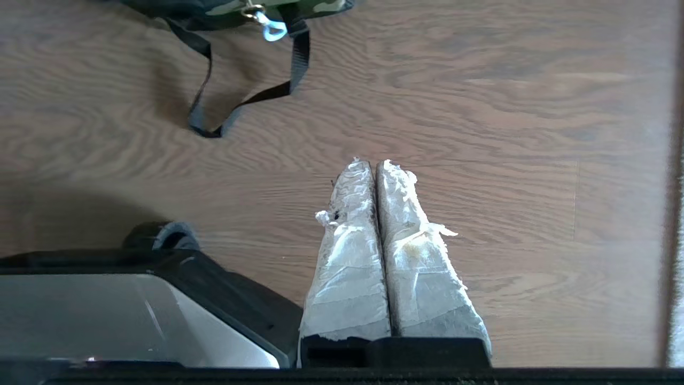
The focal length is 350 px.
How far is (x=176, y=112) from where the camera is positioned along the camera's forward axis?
0.572 metres

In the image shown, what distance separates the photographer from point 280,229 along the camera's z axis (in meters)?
0.585

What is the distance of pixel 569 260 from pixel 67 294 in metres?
0.671

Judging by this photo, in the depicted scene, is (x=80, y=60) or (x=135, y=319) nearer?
(x=135, y=319)

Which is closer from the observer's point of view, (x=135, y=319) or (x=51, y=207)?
(x=135, y=319)

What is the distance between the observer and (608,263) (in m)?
0.547

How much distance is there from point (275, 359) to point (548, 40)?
564mm

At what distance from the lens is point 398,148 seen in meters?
0.547

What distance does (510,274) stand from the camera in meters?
0.557

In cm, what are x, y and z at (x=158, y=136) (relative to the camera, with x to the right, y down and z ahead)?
(-31.2, -10.0, 58.0)

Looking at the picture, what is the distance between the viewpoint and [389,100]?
0.538 m

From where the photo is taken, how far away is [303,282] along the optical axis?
59.0 cm

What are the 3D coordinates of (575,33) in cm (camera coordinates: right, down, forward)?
(34.1, -23.7, 50.0)

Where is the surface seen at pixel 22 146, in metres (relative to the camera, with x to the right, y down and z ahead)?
(-0.569, -0.086, 0.605)

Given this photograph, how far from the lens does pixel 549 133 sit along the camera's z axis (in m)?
0.522

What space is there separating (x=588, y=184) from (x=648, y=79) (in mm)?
171

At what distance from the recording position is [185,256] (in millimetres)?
370

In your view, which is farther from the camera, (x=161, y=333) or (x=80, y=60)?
(x=80, y=60)

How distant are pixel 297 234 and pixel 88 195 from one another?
38.2cm

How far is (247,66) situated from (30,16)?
37.9 centimetres

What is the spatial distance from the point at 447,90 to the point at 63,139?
655 mm
